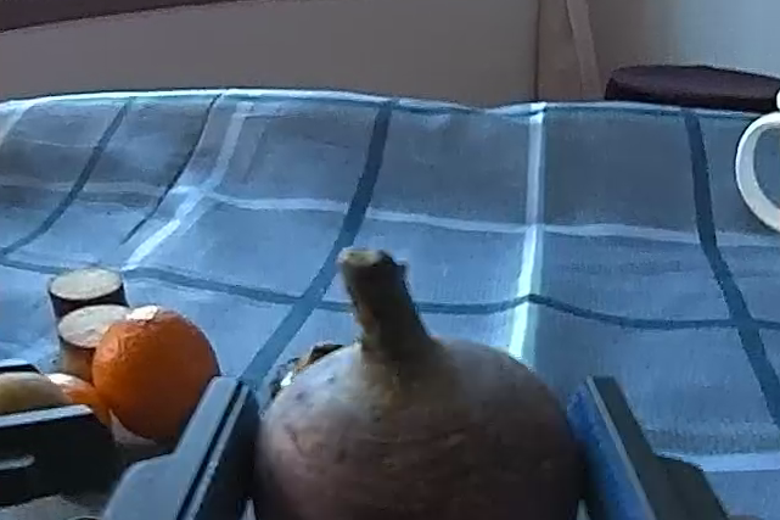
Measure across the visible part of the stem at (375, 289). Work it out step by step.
Real size ~ 1.7 cm
Edge pixels: (358, 248), (406, 360)
Size in the image = sqrt((406 - 358)**2 + (360 - 248)**2) = 122 px
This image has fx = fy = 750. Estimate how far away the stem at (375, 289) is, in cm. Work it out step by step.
Distance = focal length * real size / size in the image = 750 * 1.7 / 122 = 10.5 cm
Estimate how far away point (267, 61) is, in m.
1.71
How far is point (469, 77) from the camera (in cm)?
231.7
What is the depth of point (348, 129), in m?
0.50
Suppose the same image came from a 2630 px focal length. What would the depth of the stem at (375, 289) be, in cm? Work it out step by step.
Distance = focal length * real size / size in the image = 2630 * 1.7 / 122 = 36.6 cm
